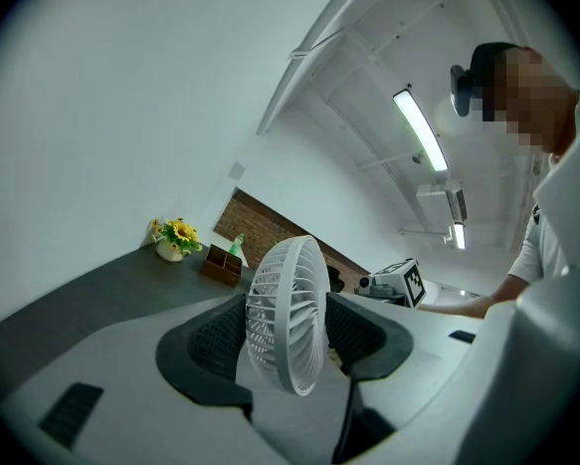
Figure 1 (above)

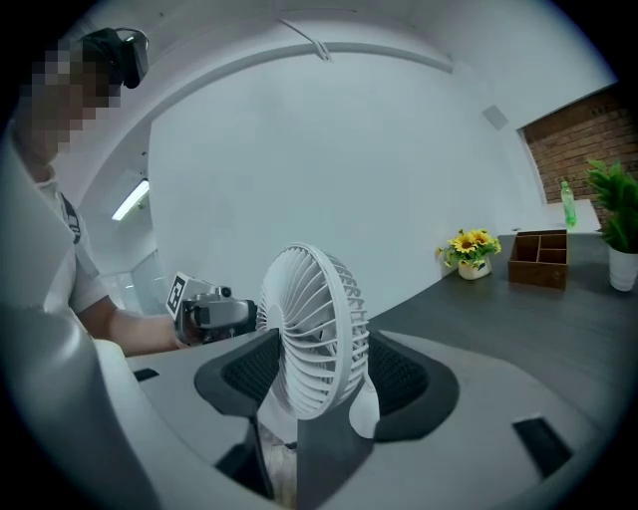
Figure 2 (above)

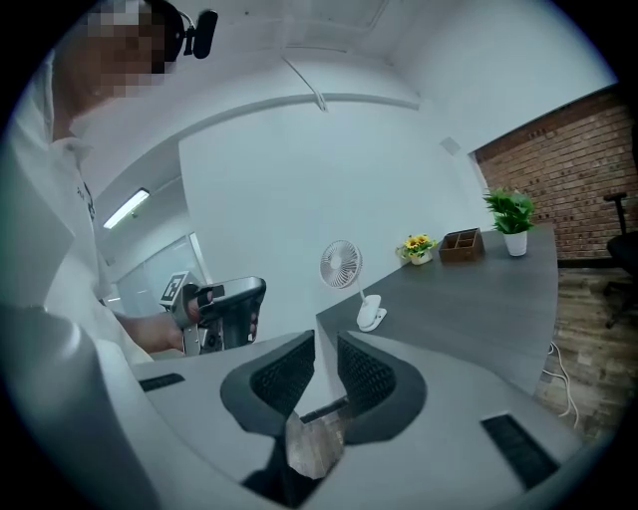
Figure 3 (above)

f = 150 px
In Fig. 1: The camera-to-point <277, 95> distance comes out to 40.4 in.
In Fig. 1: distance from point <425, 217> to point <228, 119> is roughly 168.2 in
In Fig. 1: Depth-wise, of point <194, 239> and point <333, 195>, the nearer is point <194, 239>.
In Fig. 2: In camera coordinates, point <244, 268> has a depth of 19.2 in.
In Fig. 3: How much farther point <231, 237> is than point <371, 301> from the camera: 8.3 in.
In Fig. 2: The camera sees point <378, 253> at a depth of 20.3 in.
